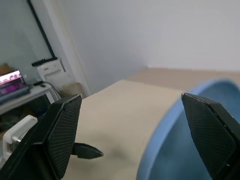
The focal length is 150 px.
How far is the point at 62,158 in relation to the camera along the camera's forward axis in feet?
0.223

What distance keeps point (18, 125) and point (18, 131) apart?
1.0 centimetres

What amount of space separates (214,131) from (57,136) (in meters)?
0.071

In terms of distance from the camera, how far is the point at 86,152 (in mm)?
258

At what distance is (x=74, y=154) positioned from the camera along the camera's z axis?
0.864ft

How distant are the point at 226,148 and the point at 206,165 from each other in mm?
18

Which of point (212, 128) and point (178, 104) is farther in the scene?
point (178, 104)

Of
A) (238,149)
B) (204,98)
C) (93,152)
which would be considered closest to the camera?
(238,149)

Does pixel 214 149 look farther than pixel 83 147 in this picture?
No

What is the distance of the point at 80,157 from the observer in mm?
264

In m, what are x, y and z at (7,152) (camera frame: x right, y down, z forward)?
(-0.153, 0.086, 0.204)

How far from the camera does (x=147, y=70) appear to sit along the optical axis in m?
0.814

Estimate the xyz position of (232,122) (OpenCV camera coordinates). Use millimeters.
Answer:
(50, 14, 63)

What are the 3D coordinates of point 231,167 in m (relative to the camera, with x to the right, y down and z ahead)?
(0.047, 0.032, 0.060)

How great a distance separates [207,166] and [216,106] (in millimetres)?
30

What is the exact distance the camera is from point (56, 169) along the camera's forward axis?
6.3 centimetres

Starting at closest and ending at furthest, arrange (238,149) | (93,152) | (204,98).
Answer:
(238,149), (204,98), (93,152)

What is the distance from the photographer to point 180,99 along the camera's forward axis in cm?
10.8

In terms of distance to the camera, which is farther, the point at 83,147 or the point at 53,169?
the point at 83,147

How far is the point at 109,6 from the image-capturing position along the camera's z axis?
2.705 ft

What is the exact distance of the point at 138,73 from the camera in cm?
81.9

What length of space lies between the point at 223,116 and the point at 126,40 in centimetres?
84.5
